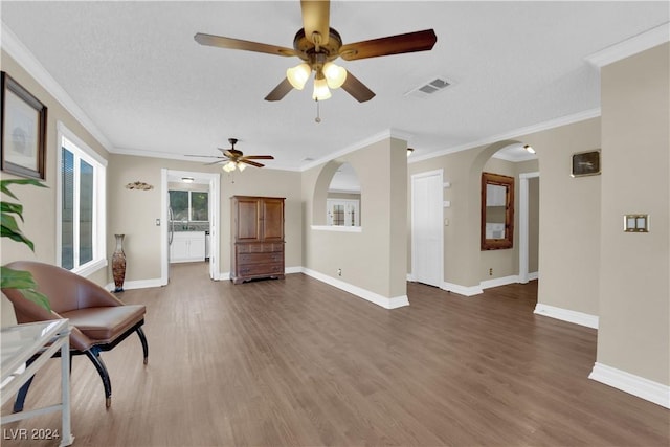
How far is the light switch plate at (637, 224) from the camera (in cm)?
199.7
